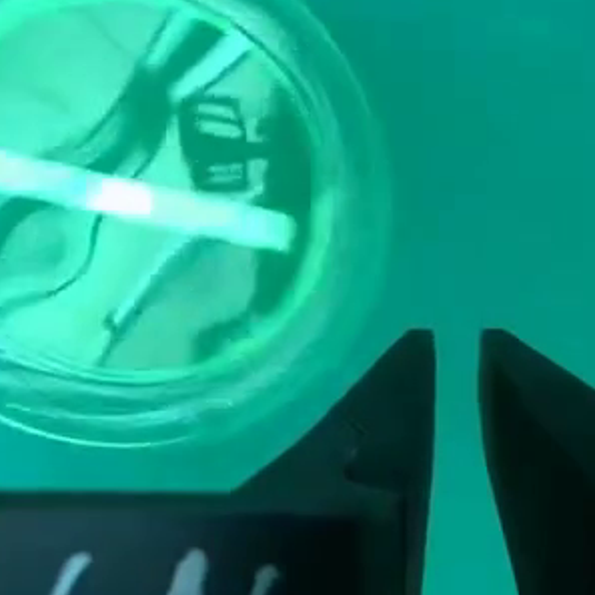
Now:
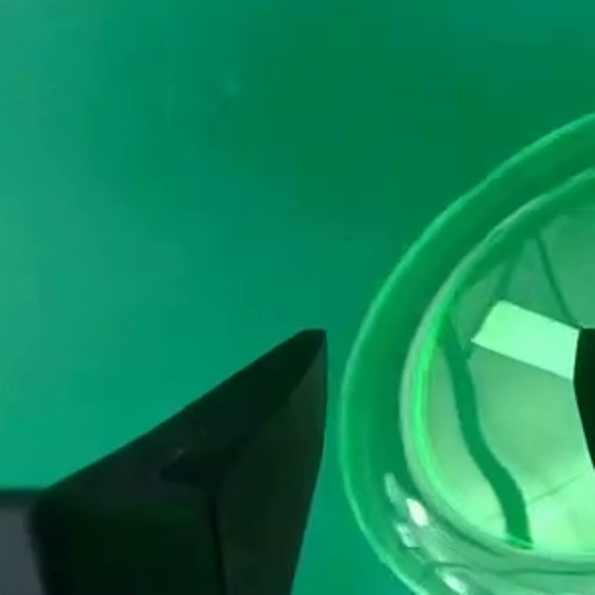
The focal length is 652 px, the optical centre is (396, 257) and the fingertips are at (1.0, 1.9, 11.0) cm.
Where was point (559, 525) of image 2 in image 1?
[67, 329]
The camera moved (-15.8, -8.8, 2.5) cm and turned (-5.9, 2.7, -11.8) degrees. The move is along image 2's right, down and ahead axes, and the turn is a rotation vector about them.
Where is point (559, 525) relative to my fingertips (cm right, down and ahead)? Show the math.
In image 1: (67, 329)
Lens distortion: small
With the camera's turn undone = (67, 329) rotated by (5.9, -2.7, 11.8) degrees = (27, 189)
Shift in x = 27 - 559 = -532 px
Pixels from centre = 27 - 396 = -369 px
Depth = (focal length * move right - pixels from centre * move ahead) / shift = (652 * (-15.8) - (-369) * 2.5) / (-532) = (-10301.6 - (-922.5)) / (-532) = -9379.1 / (-532) = 17.6 cm
Right of the camera = (x - centre x) * depth / focal length = (559 - 396) * 17.6 / 652 = 4.4 cm
Down from the camera = (y - centre y) * depth / focal length = (525 - 257) * 17.6 / 652 = 7.2 cm
From the fingertips = (right, down, depth) - fingertips = (4.4, 7.2, 17.6) - (1.0, 1.9, 11.0) = (3.4, 5.3, 6.6) cm
Between the fingers? no
